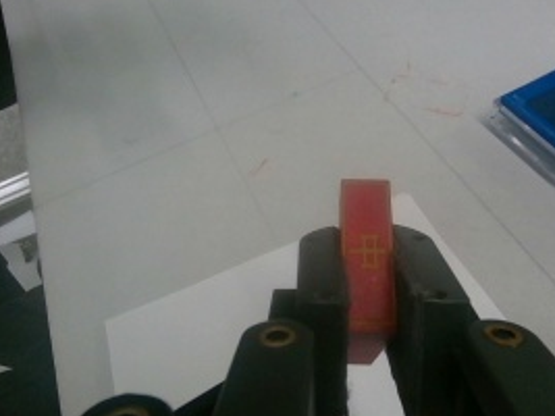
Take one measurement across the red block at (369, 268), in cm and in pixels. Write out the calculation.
Actual size ≈ 4.1 cm
Edges: (362, 180), (376, 354)
Size in the image = sqrt((376 - 362)^2 + (354 - 180)^2) = 175 px
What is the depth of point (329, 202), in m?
0.219
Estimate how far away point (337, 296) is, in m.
0.079
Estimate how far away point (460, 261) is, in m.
0.193
